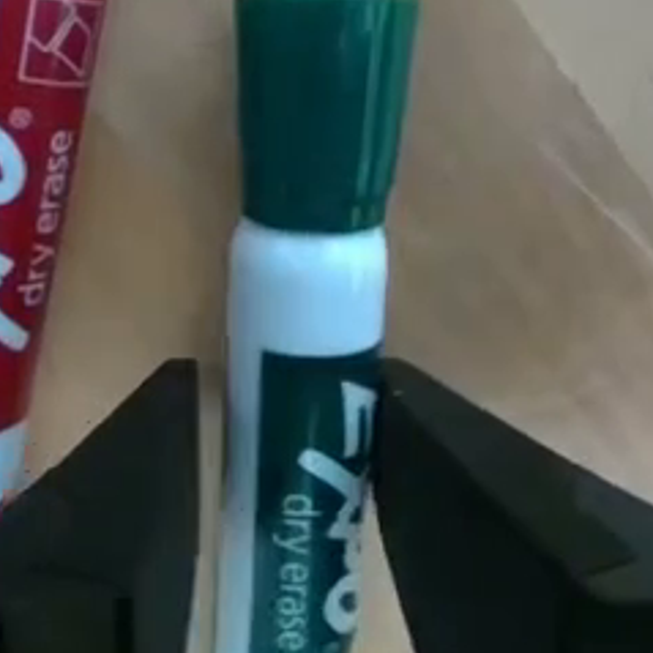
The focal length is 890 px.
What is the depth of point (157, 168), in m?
0.096
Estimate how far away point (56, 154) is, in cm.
8.4
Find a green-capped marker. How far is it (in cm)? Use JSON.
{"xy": [326, 31], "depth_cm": 7.4}
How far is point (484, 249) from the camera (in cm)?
9.4
